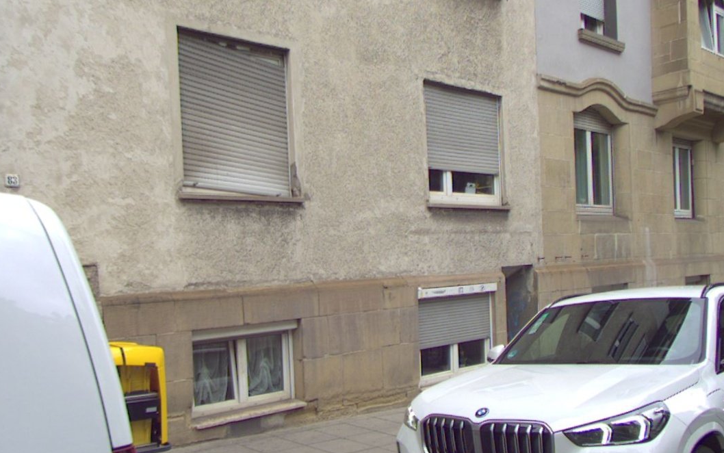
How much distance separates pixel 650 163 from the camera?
47.3 ft

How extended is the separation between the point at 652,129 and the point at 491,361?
10.9 metres

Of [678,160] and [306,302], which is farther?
[678,160]

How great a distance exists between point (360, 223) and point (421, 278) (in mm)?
1211

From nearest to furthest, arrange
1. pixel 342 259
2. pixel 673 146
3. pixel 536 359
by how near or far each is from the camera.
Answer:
pixel 536 359, pixel 342 259, pixel 673 146

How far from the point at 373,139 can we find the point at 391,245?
4.32 ft

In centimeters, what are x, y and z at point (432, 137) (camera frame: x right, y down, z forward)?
(97, -120, 984)

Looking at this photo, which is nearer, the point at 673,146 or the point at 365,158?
the point at 365,158

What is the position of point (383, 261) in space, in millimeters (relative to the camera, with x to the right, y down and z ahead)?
(274, 435, 8806)

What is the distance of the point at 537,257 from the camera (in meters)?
11.4

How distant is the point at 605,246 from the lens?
1301 cm

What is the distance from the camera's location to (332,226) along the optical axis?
8246mm

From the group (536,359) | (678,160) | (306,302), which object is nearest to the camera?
(536,359)

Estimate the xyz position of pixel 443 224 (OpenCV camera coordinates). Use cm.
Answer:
(114, -2, 969)

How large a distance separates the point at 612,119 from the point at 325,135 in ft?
25.8

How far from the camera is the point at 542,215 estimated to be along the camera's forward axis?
11.5 metres

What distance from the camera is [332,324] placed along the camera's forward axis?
800 cm

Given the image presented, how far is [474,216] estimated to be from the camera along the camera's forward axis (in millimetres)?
10192

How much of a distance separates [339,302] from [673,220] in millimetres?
9793

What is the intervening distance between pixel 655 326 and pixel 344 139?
3988 mm

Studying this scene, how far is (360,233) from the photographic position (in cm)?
858

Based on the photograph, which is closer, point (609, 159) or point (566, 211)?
point (566, 211)

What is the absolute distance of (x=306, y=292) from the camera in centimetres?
775
